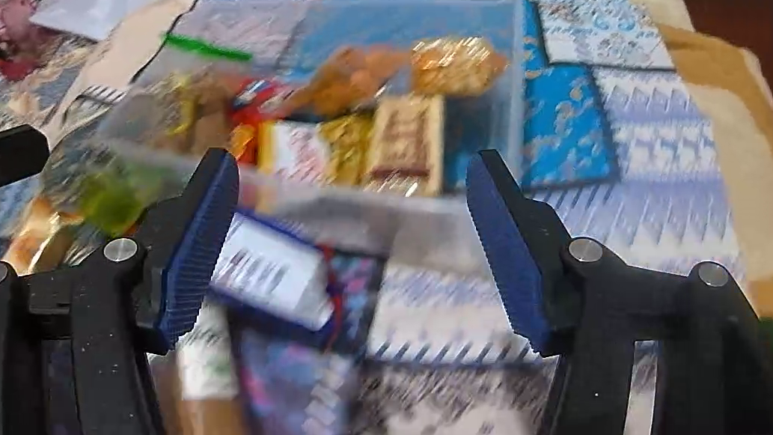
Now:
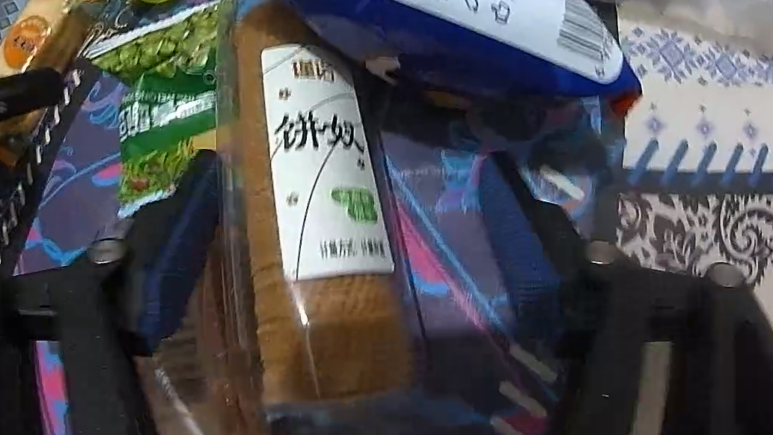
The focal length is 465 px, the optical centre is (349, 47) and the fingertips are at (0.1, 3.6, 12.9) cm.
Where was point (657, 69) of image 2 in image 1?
[403, 299]
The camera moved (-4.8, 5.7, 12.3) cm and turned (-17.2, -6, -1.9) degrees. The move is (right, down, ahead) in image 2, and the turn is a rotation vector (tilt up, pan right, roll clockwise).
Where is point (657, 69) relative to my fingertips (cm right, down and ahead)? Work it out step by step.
Match in image 1: (403, 299)
Lens distortion: too large to triangulate
Estimated depth ≈ 12.4 cm
Right of the camera ≈ 9.8 cm
Down from the camera ≈ 0.7 cm
Offset = (right, down, depth) - fingertips = (9.8, 0.7, 12.4) - (0.1, 3.6, 12.9) = (9.7, -2.9, -0.5) cm
Between the fingers? no
